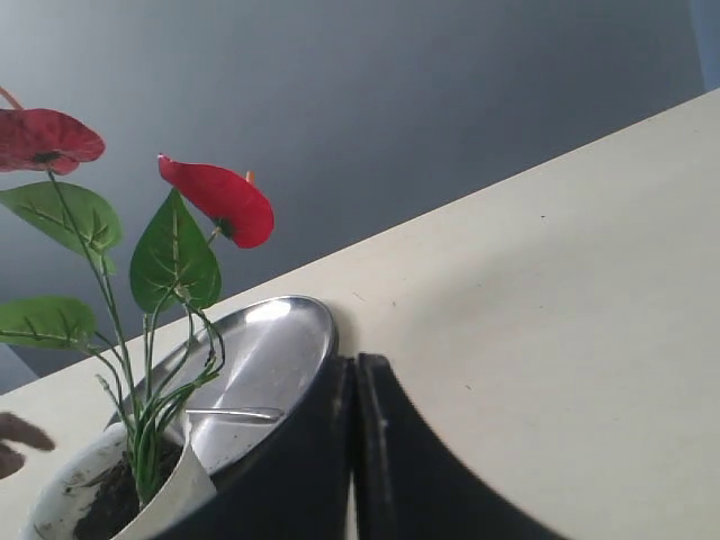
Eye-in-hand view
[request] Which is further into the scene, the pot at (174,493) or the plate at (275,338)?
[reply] The plate
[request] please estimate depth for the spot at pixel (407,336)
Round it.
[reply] 48 cm
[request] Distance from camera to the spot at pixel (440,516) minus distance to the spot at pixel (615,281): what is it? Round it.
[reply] -36 cm
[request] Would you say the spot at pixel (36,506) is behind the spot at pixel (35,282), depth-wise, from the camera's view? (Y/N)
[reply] N
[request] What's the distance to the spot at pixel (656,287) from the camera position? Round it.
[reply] 40 cm
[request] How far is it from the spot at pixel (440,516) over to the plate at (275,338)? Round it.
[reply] 53 cm
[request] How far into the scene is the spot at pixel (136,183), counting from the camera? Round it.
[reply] 94 cm
